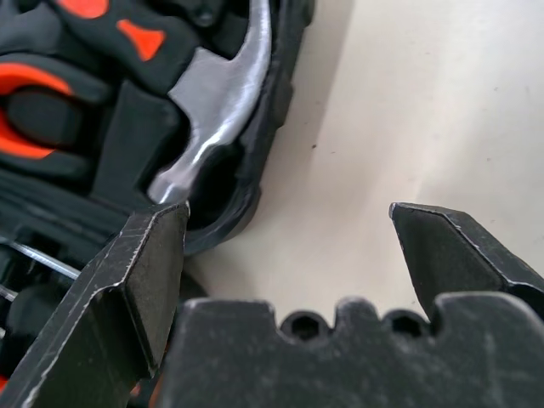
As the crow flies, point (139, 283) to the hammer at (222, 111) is 3.3 in.
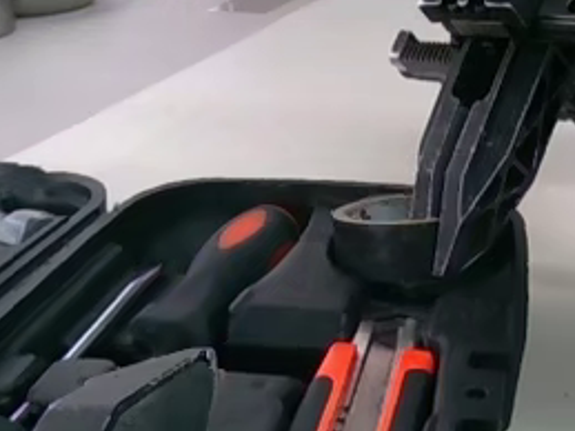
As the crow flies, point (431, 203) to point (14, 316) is 4.8 in.
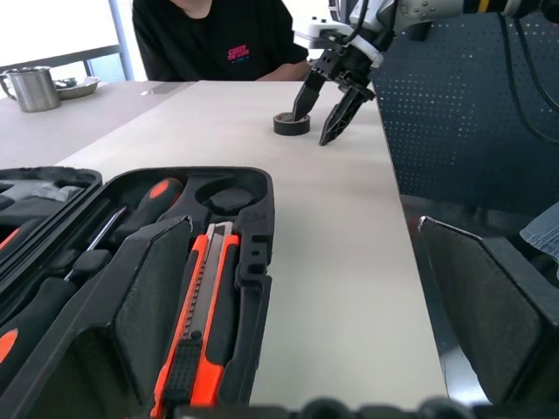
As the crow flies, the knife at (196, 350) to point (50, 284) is 3.9 in.
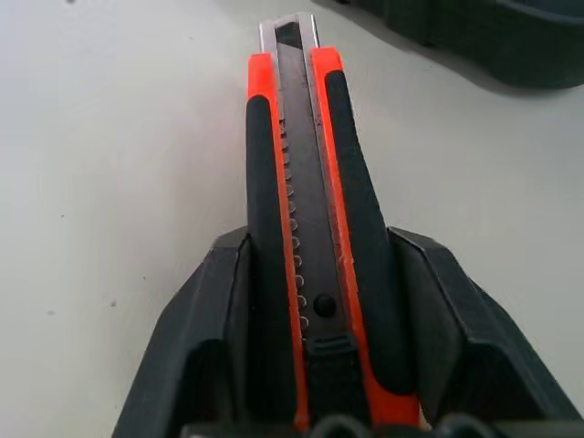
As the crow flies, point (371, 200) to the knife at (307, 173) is 0.8 in.
